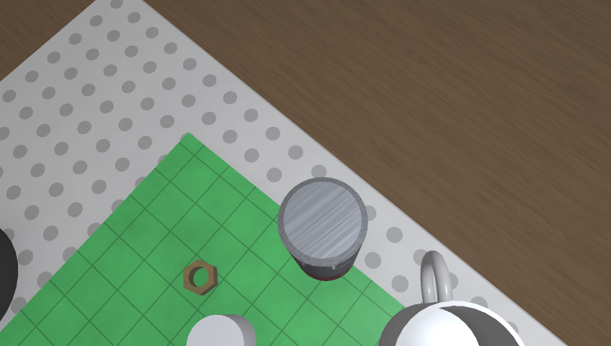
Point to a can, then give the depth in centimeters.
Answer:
(323, 226), 25.0 centimeters

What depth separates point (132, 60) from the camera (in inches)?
17.81

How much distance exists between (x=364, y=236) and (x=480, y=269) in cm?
98.2

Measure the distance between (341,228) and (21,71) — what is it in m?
0.403

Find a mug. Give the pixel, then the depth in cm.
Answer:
(445, 321), 35.2 cm

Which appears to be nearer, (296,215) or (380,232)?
(296,215)

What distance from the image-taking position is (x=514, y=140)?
1.215 m

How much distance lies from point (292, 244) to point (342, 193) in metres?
0.041

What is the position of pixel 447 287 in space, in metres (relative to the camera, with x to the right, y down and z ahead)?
(0.094, 0.075, 0.289)

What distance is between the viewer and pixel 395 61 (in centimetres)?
131.1

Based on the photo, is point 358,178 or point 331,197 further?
point 358,178

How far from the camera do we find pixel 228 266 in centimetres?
38.0

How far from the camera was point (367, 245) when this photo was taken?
38.1cm

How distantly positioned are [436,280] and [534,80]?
1.179 metres

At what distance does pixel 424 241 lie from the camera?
379 millimetres

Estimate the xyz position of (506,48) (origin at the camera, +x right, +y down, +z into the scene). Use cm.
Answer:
(60.0, -37.0, 130.2)

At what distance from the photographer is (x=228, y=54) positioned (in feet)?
4.438

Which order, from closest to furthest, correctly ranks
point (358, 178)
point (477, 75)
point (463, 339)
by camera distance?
point (463, 339)
point (358, 178)
point (477, 75)

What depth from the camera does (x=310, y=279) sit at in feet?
1.223
